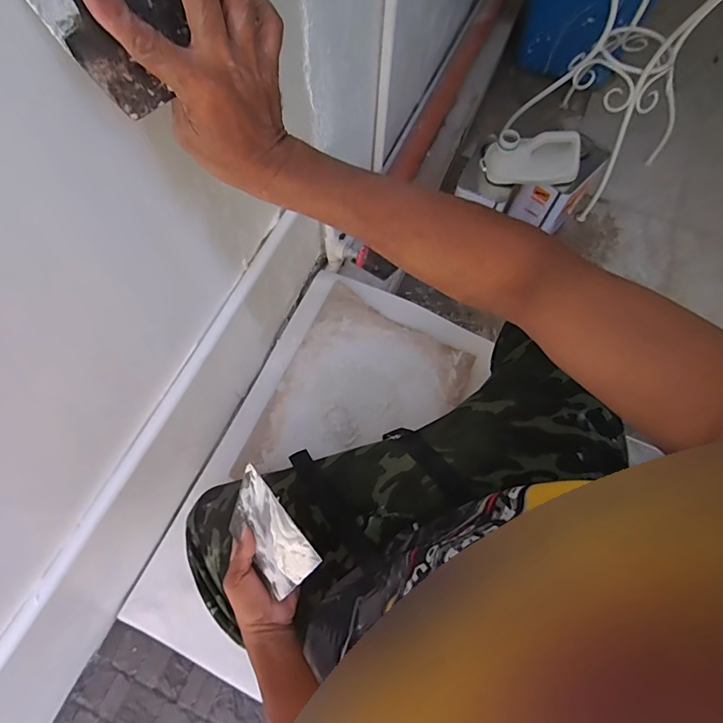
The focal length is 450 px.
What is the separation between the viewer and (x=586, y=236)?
115.4 cm

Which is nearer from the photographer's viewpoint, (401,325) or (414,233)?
(414,233)

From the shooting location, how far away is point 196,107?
12.08 inches

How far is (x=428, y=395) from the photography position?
89.3cm

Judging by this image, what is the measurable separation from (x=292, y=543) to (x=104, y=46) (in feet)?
1.557

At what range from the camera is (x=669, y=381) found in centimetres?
28.2

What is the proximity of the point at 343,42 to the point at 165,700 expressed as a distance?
3.338 feet

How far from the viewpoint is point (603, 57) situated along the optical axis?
98.1cm

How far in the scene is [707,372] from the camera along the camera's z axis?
267mm

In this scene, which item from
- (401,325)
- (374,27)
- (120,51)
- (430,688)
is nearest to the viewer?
(430,688)

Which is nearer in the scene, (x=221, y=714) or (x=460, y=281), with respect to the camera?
(x=460, y=281)

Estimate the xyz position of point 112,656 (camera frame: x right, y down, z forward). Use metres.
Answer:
(-0.396, 0.468, 0.724)

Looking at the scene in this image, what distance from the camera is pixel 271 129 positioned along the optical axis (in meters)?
0.344

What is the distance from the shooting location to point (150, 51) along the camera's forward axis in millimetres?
285

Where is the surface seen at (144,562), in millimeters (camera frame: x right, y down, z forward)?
(-364, 336, 759)

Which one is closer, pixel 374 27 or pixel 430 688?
pixel 430 688

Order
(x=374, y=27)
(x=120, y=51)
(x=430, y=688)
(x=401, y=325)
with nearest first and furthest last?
(x=430, y=688)
(x=120, y=51)
(x=374, y=27)
(x=401, y=325)

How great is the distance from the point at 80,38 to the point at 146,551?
0.734 metres

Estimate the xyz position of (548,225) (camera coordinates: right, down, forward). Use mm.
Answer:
(387, -283, 943)

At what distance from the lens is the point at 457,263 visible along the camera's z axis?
36.9 cm

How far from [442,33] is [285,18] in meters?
0.809

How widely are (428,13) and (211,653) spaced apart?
4.297 feet

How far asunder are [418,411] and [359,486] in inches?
10.36
